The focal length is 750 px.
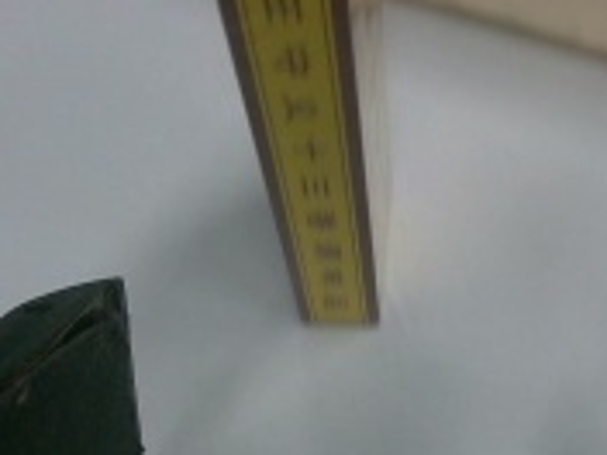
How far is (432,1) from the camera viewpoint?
297 millimetres

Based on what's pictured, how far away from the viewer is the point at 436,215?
236 mm

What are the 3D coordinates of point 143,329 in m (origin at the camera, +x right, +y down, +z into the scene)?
(-0.047, 0.030, 0.227)

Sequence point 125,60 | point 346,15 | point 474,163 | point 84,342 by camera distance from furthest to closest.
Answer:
1. point 125,60
2. point 474,163
3. point 346,15
4. point 84,342

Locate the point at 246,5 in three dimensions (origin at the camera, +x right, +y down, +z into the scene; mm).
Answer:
(-9, -38, 136)

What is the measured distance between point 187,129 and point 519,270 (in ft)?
0.426

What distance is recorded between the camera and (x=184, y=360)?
0.714ft

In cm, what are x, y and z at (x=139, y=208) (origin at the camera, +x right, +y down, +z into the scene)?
(-5.3, -0.6, 25.8)

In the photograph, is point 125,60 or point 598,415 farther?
point 125,60

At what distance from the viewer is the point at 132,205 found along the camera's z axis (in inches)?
10.20

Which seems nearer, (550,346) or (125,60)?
(550,346)

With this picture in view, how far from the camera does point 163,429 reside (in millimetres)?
205

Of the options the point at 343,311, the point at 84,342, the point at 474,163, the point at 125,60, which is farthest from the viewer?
the point at 125,60

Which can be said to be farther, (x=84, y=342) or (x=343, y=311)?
(x=343, y=311)

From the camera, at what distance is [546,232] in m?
0.226

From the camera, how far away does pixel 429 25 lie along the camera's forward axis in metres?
0.295

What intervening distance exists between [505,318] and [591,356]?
0.026m

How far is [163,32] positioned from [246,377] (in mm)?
164

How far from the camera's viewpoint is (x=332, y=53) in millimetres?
142

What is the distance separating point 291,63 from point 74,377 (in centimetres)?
8.1

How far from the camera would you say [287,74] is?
0.147 meters

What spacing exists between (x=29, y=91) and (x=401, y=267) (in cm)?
16.7
